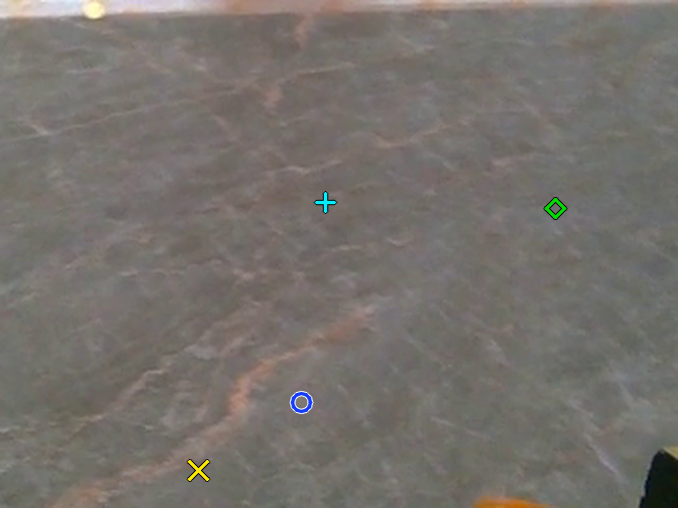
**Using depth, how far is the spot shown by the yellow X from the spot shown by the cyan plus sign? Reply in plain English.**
The spot shown by the cyan plus sign lies at a distance from the spot shown by the yellow X of about 6.5 inches.

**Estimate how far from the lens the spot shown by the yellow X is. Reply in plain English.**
The picture puts the spot shown by the yellow X at a depth of 12.7 inches.

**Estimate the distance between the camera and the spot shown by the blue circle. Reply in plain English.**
From the lens, the spot shown by the blue circle is about 13.9 inches away.

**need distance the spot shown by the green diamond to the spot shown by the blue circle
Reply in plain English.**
The Euclidean distance from the spot shown by the green diamond to the spot shown by the blue circle measures 7.8 inches.

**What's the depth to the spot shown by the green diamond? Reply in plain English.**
The camera sees the spot shown by the green diamond at a depth of 18.2 inches.

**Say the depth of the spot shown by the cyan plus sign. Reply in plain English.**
The estimated depth of the spot shown by the cyan plus sign from the camera is 16.9 inches.

